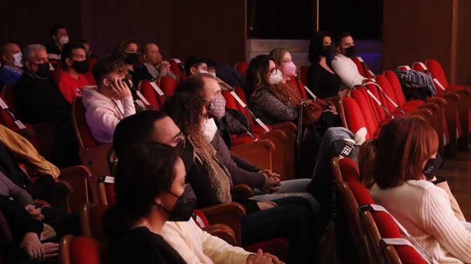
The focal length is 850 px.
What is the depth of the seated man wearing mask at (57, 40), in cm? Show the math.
Opposite edges: (62, 25), (52, 60)
Physical size ≈ 37.1 cm
Size in the image = sqrt((62 - 52)^2 + (60 - 25)^2) = 36 px
Depth = focal length * physical size / size in the image = 850 * 37.1 / 36 = 876.0 cm
